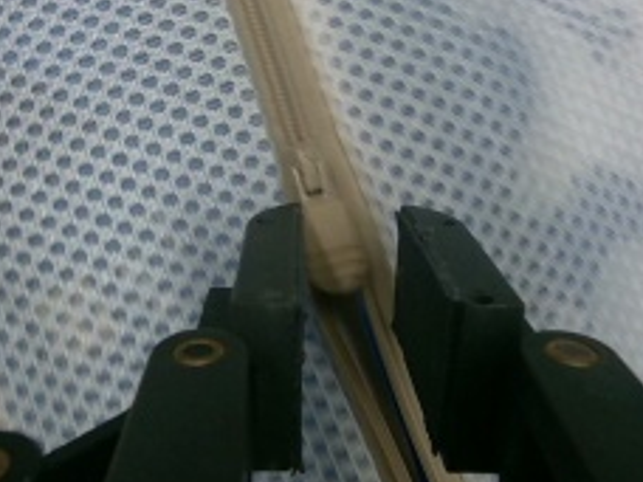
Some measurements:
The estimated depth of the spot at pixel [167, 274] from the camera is 4 inches.
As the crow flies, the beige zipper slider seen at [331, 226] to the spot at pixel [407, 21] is 2 inches.
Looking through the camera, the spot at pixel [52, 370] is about 4 inches away.
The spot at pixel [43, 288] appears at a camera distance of 4 inches.
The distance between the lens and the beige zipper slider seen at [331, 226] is 4 inches.
